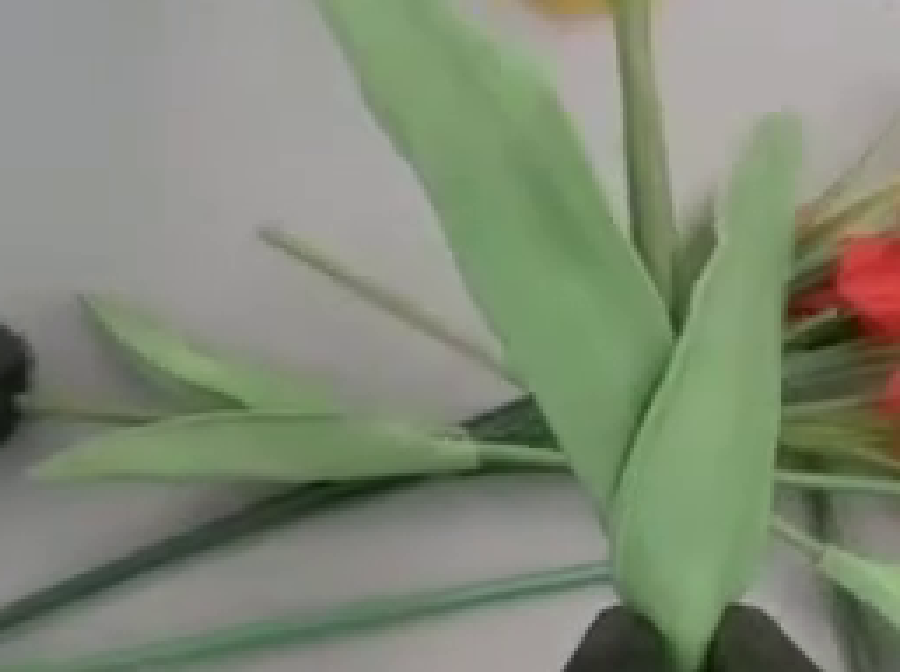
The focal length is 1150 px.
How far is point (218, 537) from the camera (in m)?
0.29
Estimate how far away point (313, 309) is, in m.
0.32
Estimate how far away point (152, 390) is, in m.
0.30
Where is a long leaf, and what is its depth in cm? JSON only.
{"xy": [211, 446], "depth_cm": 28.3}
